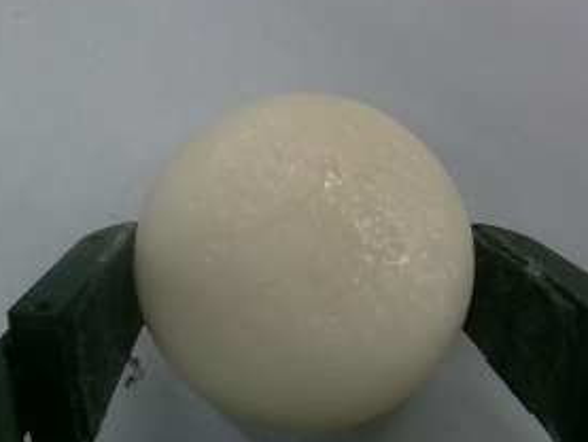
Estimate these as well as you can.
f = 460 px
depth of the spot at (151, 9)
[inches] 4.9 inches
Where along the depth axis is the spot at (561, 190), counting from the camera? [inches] 4.7 inches
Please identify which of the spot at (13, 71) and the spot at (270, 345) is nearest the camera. The spot at (270, 345)
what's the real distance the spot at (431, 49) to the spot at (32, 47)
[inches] 4.2 inches
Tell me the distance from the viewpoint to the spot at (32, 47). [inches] 4.8 inches
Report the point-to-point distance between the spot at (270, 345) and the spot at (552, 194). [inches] 3.4 inches
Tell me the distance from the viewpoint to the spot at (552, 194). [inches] 4.7 inches
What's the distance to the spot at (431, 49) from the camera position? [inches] 4.9 inches
